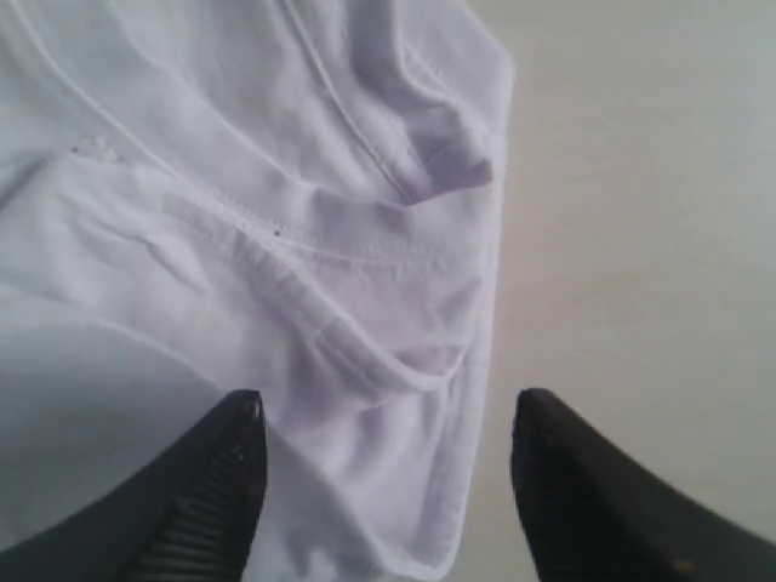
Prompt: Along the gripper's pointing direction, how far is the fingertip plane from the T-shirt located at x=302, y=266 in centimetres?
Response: 5.0 cm.

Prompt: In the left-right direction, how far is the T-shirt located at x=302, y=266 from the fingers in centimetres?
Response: 2.4 cm left.

